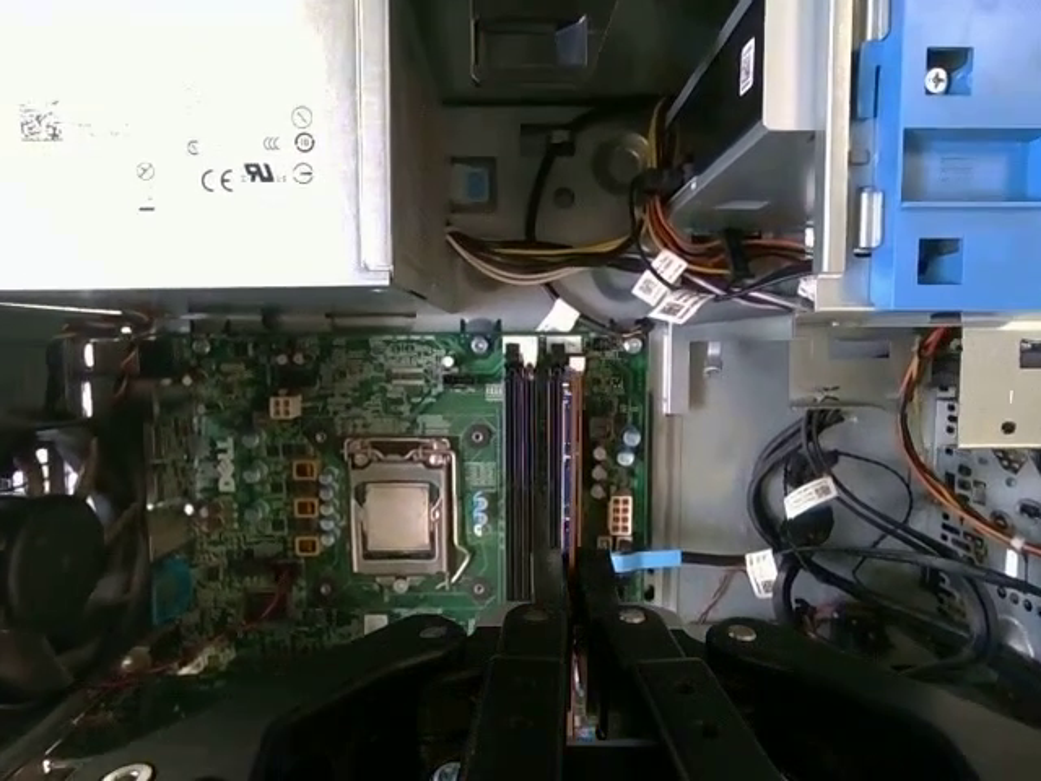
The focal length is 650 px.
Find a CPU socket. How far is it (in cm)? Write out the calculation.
Pixel: (402, 475)
Edge pixels: (400, 438), (400, 575)
Span in pixels = 575 - 438 = 137 px
Real span ≈ 6.6 cm
Distance from the camera = focal length × real span / span in pixels = 650 × 6.6 / 137 = 31.3 cm
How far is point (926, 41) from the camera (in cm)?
14.6
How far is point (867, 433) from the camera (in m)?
0.325
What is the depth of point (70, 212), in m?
0.159
